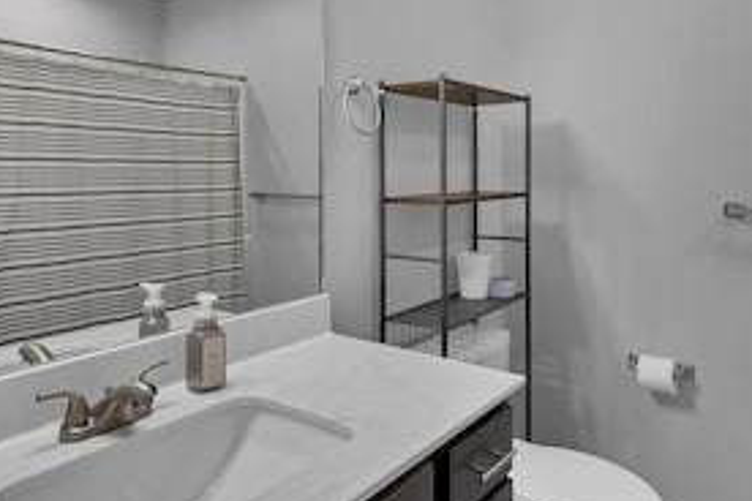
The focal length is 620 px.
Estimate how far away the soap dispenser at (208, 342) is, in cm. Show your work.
Opposite edges: (206, 292), (205, 393)
Physical size ≈ 19.3 cm
Size in pixels = √((206 - 205)² + (393 - 292)²) = 101 px
Distance = focal length · physical size / size in pixels = 620 · 19.3 / 101 = 118.5 cm
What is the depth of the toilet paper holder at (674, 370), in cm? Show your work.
Opposite edges: (626, 361), (695, 373)
Physical size ≈ 23.2 cm
Size in pixels = √((695 - 626)² + (373 - 361)²) = 70 px
Distance = focal length · physical size / size in pixels = 620 · 23.2 / 70 = 205.5 cm
